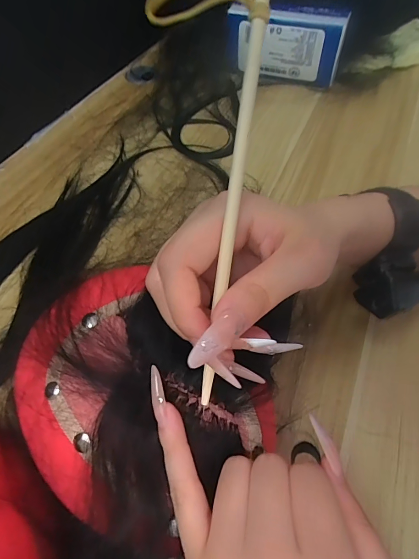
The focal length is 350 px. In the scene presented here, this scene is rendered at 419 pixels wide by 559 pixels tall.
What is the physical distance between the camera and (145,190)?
437mm

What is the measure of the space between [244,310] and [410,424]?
0.731ft

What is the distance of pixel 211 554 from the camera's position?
0.140m

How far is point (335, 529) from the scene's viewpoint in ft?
0.437

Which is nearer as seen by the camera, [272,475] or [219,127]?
[272,475]

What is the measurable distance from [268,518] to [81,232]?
1.142ft

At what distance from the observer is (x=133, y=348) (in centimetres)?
18.5

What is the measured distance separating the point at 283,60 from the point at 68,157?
368mm

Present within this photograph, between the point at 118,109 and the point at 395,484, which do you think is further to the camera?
the point at 118,109

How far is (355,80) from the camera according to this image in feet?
1.905

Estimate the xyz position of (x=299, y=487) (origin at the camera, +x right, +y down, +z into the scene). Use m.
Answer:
(0.038, 0.089, 0.147)

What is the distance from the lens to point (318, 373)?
295 millimetres

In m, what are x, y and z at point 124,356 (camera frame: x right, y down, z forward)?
(-0.045, 0.041, 0.182)

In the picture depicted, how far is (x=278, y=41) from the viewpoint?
53.4 cm

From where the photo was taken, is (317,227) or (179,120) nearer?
(317,227)

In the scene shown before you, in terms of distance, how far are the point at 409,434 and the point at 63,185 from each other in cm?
44.6

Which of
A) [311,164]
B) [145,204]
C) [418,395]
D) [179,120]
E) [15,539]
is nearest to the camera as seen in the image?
[15,539]

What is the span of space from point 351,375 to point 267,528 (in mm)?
197

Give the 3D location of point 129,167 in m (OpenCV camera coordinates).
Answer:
(-0.107, -0.151, 0.465)

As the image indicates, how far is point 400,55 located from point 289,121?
0.793 feet

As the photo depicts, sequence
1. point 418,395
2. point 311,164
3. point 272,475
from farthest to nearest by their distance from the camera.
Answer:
point 311,164
point 418,395
point 272,475

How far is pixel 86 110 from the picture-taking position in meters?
0.544

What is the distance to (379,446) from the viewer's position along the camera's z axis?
266 mm
